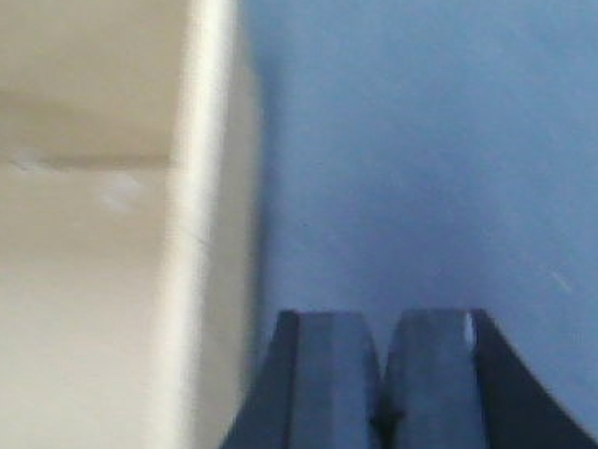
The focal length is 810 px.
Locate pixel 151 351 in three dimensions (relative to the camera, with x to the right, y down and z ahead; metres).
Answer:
(-0.082, 0.071, 0.479)

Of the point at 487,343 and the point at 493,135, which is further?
the point at 493,135

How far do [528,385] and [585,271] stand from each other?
424 millimetres

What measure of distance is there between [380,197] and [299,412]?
43.6 cm

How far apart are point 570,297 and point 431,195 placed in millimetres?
108

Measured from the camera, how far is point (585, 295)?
1.596 feet

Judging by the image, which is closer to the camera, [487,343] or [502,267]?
[487,343]

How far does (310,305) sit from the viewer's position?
0.501 m

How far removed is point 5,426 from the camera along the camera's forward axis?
470 mm

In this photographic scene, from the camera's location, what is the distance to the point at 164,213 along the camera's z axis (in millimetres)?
517

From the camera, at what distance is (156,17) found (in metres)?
0.411

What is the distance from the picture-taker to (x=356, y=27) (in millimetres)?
593

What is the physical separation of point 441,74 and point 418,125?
0.047 meters

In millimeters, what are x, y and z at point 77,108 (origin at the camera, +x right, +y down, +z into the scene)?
(-129, -69, 488)

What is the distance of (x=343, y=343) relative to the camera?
10.8 centimetres

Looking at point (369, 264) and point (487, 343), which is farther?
point (369, 264)

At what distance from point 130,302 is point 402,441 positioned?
419 millimetres

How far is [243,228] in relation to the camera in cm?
47.3

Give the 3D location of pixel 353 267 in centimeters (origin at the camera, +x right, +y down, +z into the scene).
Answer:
(3.4, 2.7, 50.8)

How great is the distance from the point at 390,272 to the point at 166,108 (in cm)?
16.8

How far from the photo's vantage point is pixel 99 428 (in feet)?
1.519
